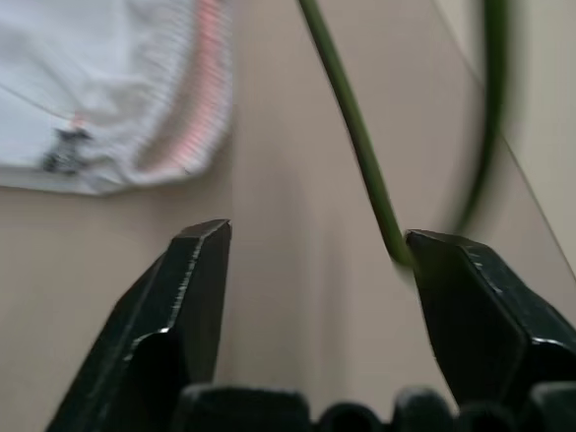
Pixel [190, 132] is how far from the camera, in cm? 21
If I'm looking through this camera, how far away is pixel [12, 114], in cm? 17
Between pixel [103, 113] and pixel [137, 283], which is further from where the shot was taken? pixel [103, 113]
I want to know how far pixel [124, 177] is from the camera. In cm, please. 18
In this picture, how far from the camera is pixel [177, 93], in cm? 21
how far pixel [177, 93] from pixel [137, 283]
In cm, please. 16
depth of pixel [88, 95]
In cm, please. 19
